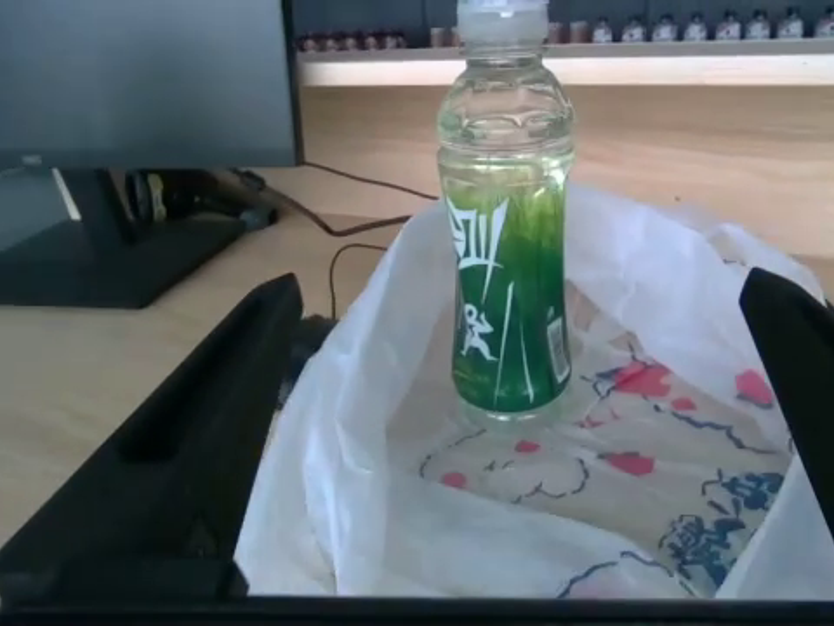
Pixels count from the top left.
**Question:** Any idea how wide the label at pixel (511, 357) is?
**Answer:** Looks like 2.2 inches.

